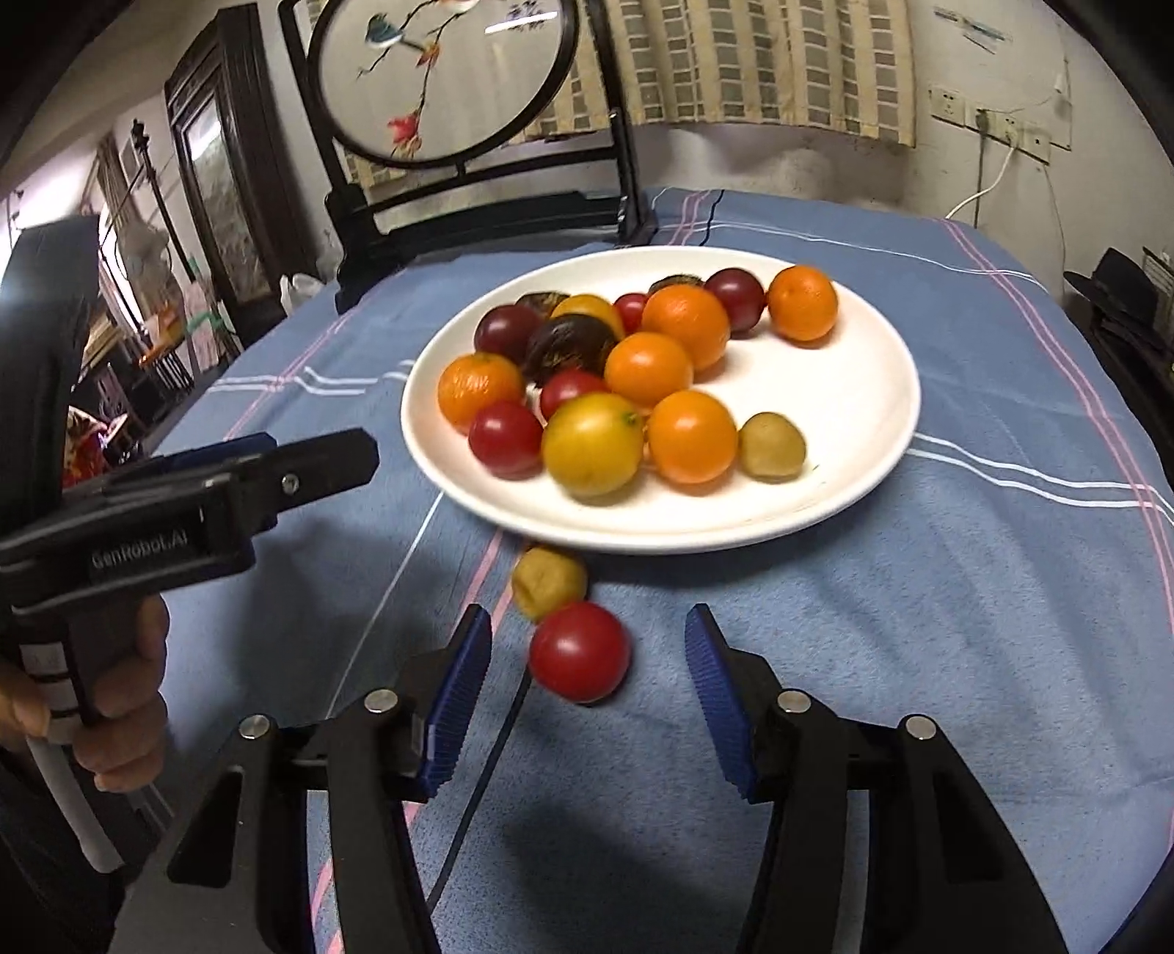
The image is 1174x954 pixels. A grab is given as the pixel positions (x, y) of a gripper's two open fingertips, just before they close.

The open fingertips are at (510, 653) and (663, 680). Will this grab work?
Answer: Yes

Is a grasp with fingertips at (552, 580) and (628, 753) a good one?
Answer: No

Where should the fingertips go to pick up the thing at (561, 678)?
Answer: [[484, 633], [703, 686]]

